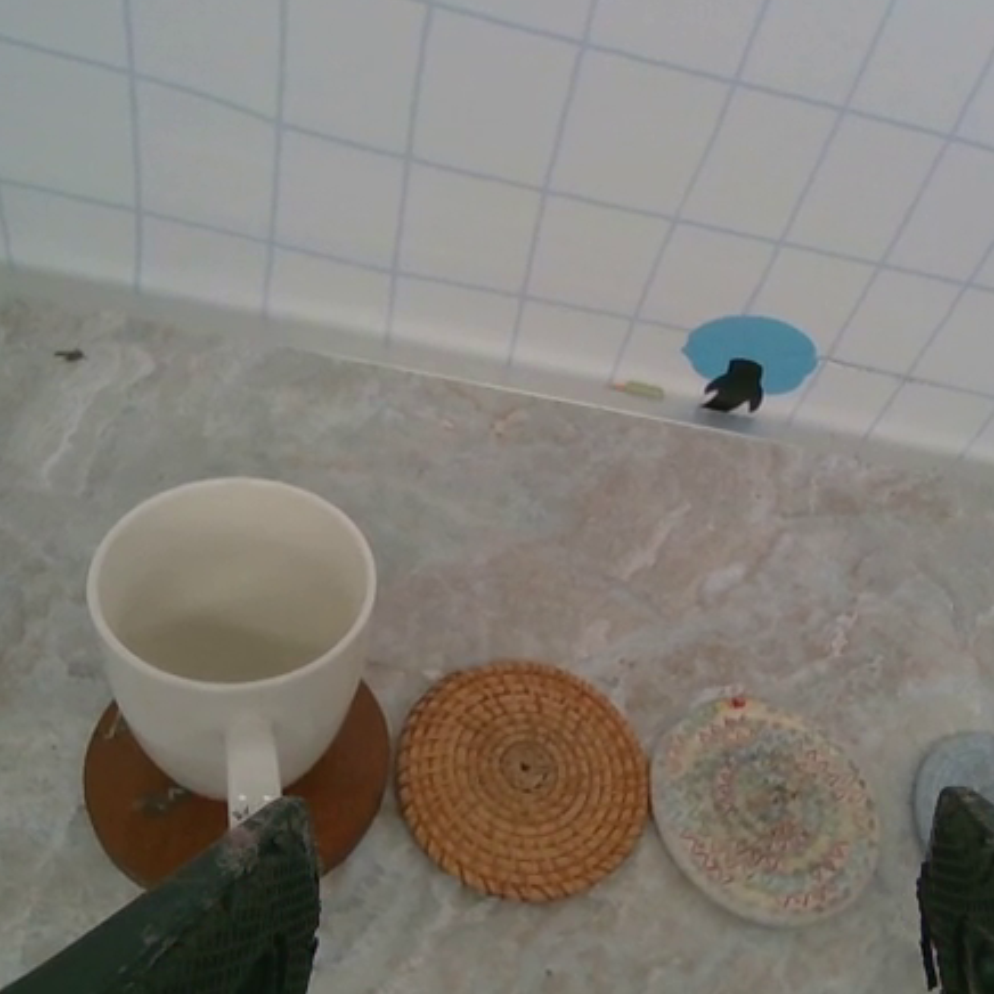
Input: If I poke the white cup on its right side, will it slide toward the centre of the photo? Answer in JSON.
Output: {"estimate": "no"}
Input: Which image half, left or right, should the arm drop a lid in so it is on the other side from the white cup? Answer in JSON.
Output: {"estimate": "right"}
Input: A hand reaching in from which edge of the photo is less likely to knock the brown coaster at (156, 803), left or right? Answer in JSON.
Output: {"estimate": "right"}
